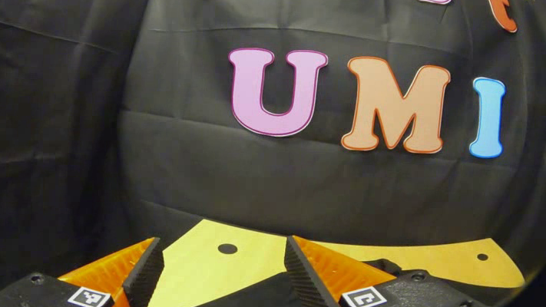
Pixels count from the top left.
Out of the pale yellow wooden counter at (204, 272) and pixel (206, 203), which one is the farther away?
pixel (206, 203)
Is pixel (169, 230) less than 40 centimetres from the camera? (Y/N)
N
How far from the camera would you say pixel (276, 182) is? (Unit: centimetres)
76.9 centimetres
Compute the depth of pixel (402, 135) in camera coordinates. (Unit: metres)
0.674 metres
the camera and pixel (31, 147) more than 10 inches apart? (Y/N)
Y
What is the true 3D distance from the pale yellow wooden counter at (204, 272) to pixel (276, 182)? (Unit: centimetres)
38.7 centimetres
